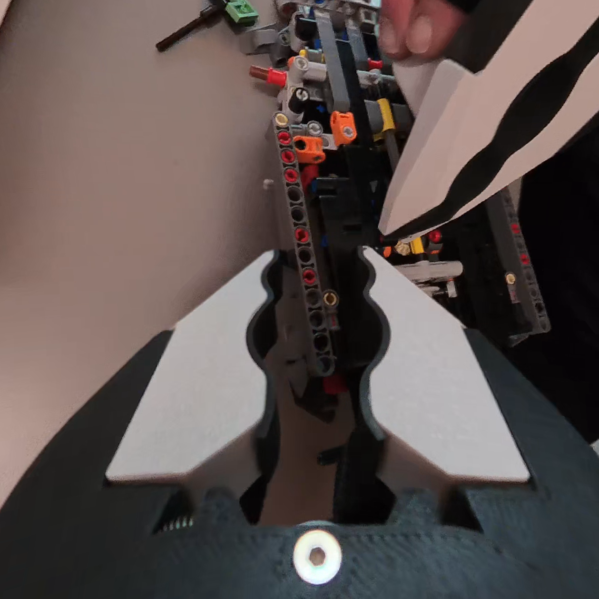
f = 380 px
Give me the range from the camera to the point at (47, 414). Use inches.
around 6.0 in
State how much farther from the camera the point at (116, 103) is than the point at (369, 281). Use inches.
around 2.2 in
Roughly how much farther back than the point at (113, 238) is the point at (271, 87)? Use inches.
around 1.3 in
Please tell me the depth of the point at (4, 279) as seen from the camera. Use inches.
around 5.9 in
Compute the depth of the point at (213, 185) in camera coordinates. Use inches.
around 7.2 in
